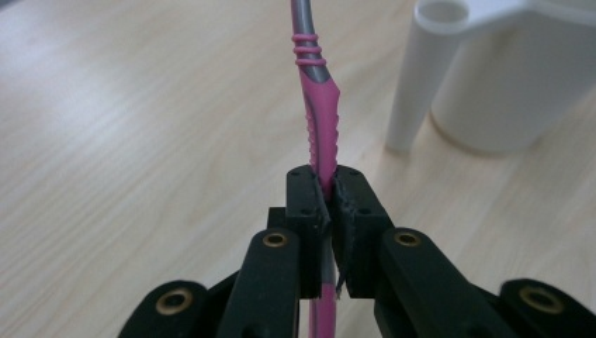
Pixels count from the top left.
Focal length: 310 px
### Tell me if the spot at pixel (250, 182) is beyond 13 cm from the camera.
Yes.

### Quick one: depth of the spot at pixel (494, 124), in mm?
178

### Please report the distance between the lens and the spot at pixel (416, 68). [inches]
5.4

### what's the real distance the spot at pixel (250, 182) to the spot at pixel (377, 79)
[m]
0.128

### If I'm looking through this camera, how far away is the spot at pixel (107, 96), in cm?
25.7

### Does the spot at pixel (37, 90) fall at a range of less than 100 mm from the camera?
No.

